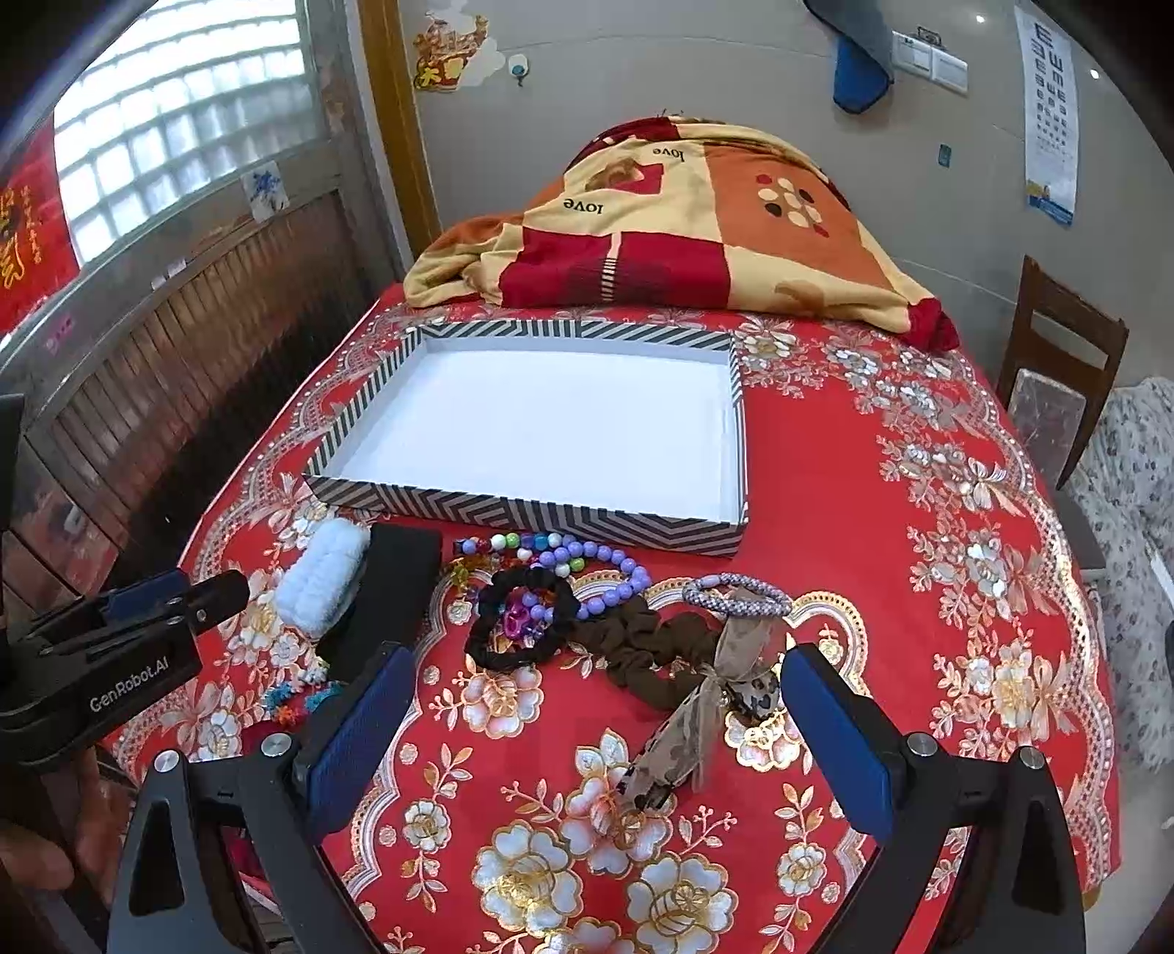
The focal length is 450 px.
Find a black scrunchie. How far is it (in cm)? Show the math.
Pixel: (536, 577)
Edge pixels: (511, 670), (538, 567)
Size in pixels = sqrt((538 - 511)^2 + (670 - 567)^2) = 106 px
Physical size: about 6.1 cm
Distance from the camera = focal length * physical size / size in pixels = 450 * 6.1 / 106 = 25.9 cm
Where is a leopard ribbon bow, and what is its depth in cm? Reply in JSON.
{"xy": [674, 753], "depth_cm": 18.7}
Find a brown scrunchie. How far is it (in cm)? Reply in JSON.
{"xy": [629, 634], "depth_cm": 23.4}
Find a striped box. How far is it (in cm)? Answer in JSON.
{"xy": [690, 534], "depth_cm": 26.6}
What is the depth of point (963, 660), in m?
0.216
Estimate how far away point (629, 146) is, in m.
0.570
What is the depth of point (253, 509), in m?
0.342
